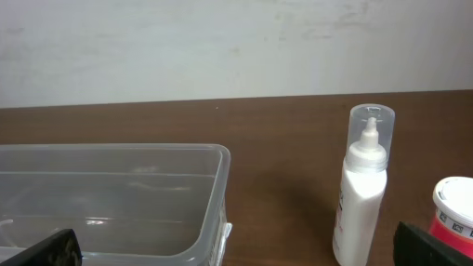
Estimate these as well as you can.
Query: Figure out the distance from the fingertips to the bottle at x=374, y=163.
Result: Roughly 16.5 centimetres.
Query: Which direction, left or right, aligns the end effector with the container at x=135, y=194?
Result: For the container at x=135, y=194, it's left.
Query: Where's the white cap at x=471, y=200 relative to the claw, left or right?
Result: Looks like right.
